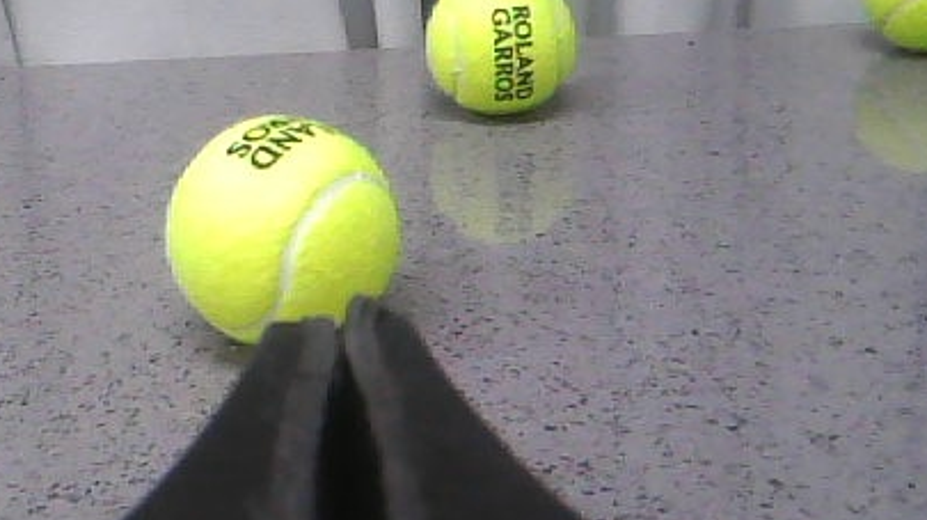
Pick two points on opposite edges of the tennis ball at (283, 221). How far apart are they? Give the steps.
True size: about 6.6 cm
Endpoints: (168, 249), (393, 196)
Size in the image = sqrt((393 - 168)^2 + (249 - 196)^2) = 231 px
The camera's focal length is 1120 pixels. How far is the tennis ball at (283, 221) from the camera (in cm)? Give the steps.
Distance from the camera = focal length * true size / size in the image = 1120 * 6.6 / 231 = 32.0 cm
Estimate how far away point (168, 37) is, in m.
0.66
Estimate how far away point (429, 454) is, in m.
0.09
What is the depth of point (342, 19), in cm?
66.0
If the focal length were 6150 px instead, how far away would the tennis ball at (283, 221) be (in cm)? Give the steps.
Distance from the camera = focal length * true size / size in the image = 6150 * 6.6 / 231 = 175.7 cm
